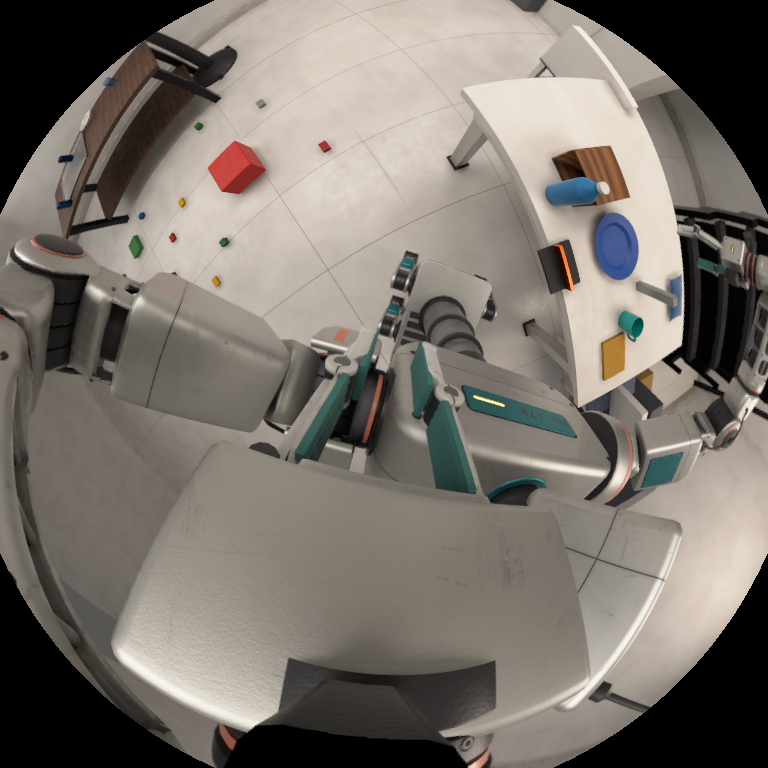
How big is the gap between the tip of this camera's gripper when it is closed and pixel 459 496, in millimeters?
120

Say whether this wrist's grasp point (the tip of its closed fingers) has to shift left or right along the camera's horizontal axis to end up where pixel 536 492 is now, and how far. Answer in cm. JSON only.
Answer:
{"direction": "right", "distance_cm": 14.3}

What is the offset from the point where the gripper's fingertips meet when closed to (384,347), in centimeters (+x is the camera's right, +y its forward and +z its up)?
(-0.4, 150.2, 22.7)

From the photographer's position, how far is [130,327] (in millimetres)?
115

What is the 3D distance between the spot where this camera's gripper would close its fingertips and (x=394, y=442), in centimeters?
12.5

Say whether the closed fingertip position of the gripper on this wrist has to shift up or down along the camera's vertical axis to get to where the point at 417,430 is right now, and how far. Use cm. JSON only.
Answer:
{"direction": "down", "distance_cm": 6.3}

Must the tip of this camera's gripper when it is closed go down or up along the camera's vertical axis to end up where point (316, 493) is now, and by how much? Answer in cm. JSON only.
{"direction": "down", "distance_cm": 3.9}

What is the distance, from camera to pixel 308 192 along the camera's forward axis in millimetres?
1153

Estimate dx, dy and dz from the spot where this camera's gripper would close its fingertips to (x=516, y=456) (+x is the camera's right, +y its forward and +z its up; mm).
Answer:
(144, 81, -99)

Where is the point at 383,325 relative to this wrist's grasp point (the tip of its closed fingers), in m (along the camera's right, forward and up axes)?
(-0.009, 0.912, 0.239)

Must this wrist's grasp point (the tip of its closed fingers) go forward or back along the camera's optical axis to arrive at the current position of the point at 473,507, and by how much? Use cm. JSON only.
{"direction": "back", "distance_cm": 11.8}

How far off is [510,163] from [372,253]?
968 millimetres

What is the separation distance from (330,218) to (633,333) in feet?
5.405

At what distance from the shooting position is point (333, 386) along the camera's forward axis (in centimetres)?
10.9

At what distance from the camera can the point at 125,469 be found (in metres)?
2.695

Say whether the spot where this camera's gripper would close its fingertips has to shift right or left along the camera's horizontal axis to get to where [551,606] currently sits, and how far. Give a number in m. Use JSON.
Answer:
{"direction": "right", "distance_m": 0.030}

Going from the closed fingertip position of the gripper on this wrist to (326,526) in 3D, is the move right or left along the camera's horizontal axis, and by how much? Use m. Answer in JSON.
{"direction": "left", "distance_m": 0.018}

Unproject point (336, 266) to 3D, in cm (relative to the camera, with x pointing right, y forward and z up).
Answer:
(-28.8, 140.4, 71.3)

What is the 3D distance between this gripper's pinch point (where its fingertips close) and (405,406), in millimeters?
106

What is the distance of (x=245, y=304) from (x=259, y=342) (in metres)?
1.695
